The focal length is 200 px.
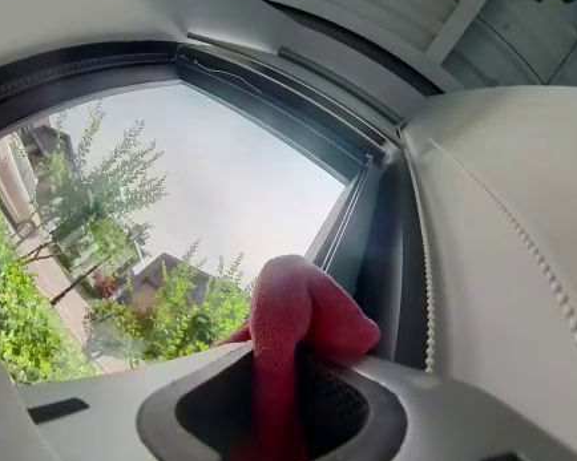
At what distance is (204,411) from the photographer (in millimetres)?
53

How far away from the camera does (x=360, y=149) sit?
1.439ft

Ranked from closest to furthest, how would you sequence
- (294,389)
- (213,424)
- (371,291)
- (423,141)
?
(213,424) < (294,389) < (371,291) < (423,141)

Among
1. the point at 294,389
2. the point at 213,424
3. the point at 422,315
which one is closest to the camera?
the point at 213,424

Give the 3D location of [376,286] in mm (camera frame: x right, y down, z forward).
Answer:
(73, 45, 155)

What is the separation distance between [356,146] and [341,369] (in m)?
0.466

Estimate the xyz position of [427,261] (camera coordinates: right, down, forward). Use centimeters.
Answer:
(12.4, 2.5, 16.0)

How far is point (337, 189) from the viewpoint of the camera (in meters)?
0.510

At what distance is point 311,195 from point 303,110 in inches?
8.05

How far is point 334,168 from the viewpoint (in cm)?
51.2

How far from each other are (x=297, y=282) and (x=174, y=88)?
74.9 cm

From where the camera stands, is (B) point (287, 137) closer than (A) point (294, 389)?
No

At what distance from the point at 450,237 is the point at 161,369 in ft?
0.757

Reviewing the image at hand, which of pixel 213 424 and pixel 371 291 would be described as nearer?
pixel 213 424

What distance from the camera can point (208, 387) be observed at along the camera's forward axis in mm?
57

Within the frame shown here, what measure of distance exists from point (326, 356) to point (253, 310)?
0.041 metres

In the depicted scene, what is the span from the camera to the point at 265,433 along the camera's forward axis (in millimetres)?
71

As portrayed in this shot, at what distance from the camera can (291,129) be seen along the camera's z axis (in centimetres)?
48.1

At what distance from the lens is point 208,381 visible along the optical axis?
5.7cm

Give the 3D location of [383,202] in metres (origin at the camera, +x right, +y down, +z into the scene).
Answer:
(0.139, -0.042, 0.281)

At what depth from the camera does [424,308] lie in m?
0.122

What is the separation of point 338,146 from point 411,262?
0.352 metres

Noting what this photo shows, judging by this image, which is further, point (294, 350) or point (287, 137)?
point (287, 137)
